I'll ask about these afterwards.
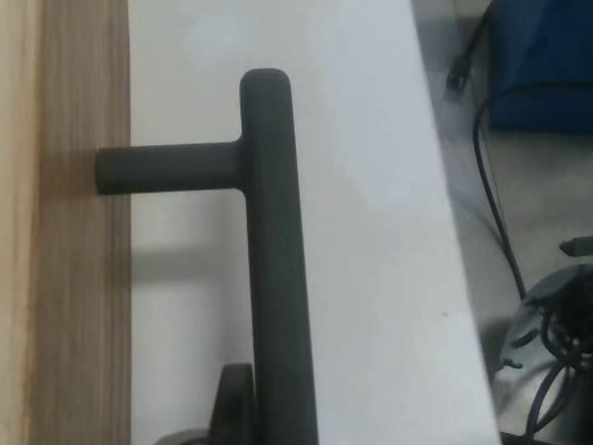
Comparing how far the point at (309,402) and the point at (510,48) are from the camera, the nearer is the point at (309,402).
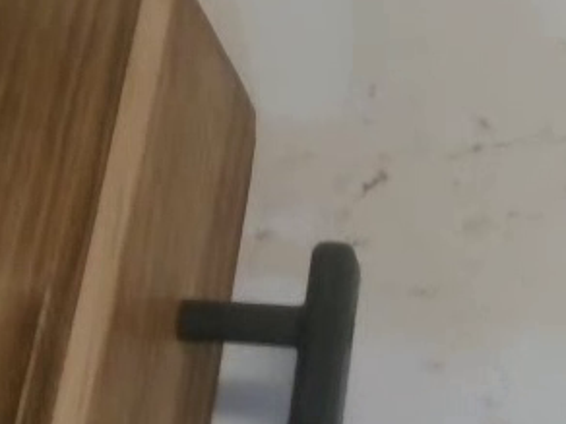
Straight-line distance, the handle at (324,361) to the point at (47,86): one hundred fifteen millimetres.
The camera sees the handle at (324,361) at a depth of three hundred fifty-seven millimetres.
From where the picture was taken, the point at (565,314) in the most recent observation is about four hundred fourteen millimetres away.
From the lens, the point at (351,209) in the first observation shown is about two hundred ninety millimetres away.
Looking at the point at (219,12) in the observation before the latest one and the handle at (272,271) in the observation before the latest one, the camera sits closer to the handle at (272,271) in the observation before the latest one.
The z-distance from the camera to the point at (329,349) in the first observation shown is two hundred seventy-one millimetres.
